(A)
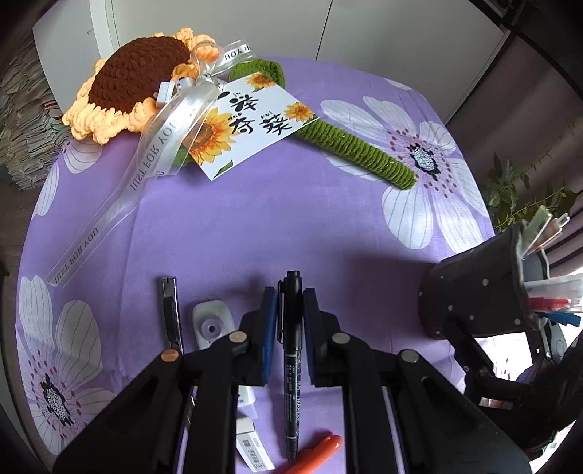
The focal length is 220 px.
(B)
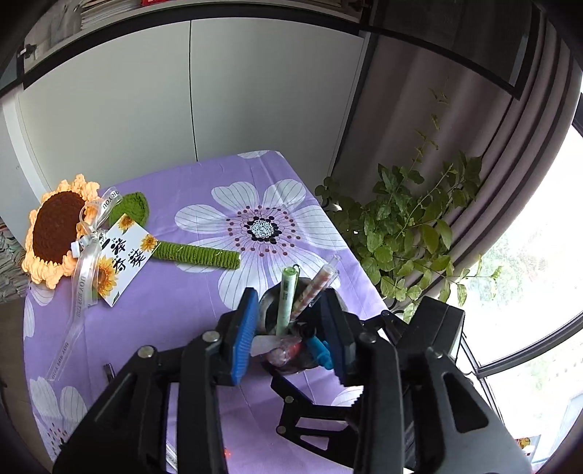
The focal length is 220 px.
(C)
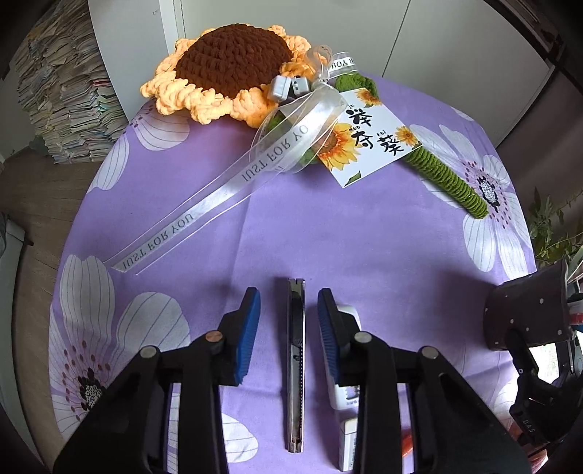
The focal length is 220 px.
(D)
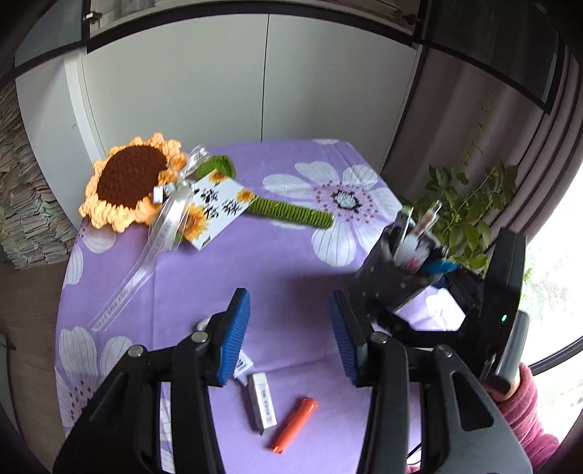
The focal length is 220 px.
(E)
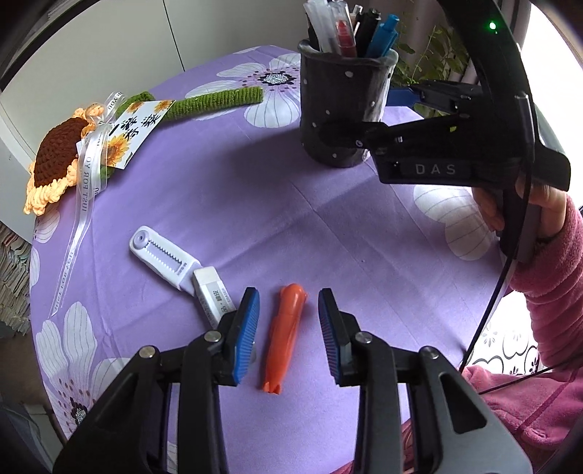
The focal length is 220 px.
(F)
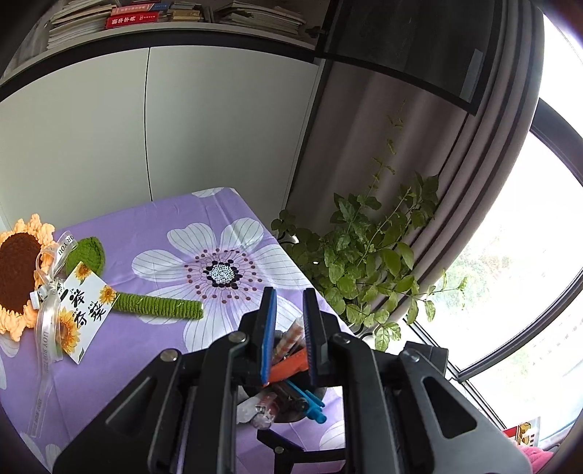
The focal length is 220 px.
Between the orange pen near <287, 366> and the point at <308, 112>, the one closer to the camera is the orange pen near <287, 366>.
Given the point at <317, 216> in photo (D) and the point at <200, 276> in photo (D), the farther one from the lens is the point at <317, 216> in photo (D).
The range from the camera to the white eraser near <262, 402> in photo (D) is 0.158 meters.
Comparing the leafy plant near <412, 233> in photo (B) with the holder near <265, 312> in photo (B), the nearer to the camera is the holder.
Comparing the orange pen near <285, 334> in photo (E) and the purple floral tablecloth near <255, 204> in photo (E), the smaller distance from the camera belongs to the orange pen.
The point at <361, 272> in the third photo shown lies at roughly 0.153 meters from the camera.
